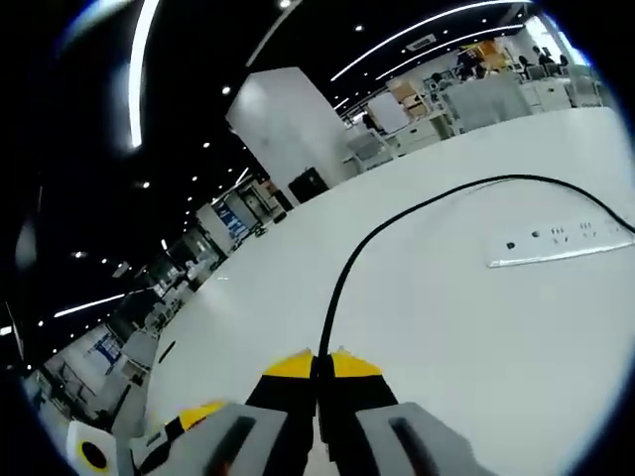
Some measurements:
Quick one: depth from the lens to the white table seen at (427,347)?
5.6 in
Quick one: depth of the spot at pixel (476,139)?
15.7 in
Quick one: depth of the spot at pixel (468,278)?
6.4 in
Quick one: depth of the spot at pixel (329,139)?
100.8 in
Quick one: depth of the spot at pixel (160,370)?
19.6 in
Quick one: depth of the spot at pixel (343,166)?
103.7 in
